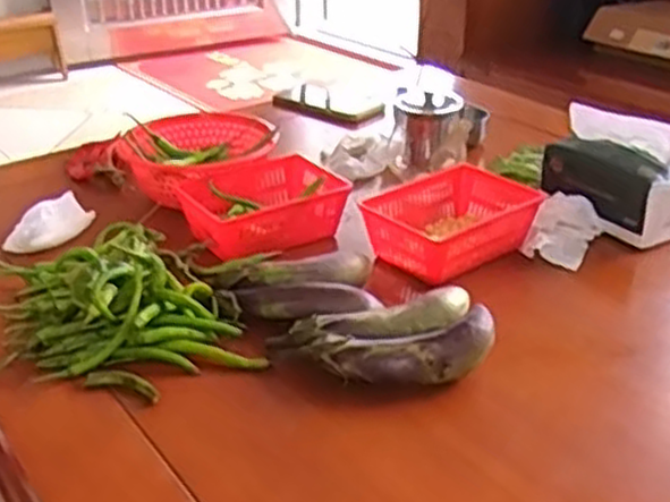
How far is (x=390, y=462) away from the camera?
597 mm

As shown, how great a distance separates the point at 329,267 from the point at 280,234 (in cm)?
10.8

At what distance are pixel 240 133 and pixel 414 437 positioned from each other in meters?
0.516

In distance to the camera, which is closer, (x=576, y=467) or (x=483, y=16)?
(x=576, y=467)

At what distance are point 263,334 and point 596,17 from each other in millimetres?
1533

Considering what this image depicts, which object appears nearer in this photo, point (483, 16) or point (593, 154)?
point (593, 154)

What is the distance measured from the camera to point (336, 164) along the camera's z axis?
3.414 ft

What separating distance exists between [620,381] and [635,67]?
1.381 m

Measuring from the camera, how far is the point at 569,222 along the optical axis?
34.85 inches

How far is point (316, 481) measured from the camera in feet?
1.905

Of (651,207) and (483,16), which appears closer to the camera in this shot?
(651,207)

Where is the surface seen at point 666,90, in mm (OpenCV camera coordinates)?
(700, -341, 1848)

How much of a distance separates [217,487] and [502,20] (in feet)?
5.633

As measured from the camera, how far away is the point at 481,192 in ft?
3.016

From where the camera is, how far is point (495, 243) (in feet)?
2.744

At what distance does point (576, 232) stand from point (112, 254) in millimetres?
462

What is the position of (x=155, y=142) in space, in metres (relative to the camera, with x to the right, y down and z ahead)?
(-0.208, -0.127, 0.992)

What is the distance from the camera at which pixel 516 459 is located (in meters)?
0.607

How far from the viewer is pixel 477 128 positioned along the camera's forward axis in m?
1.095

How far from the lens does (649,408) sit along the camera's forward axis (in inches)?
26.11

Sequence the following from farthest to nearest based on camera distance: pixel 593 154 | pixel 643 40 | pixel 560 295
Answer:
1. pixel 643 40
2. pixel 593 154
3. pixel 560 295

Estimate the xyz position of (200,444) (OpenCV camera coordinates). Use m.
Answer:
(-0.097, 0.139, 0.614)

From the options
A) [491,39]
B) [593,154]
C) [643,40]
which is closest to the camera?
[593,154]
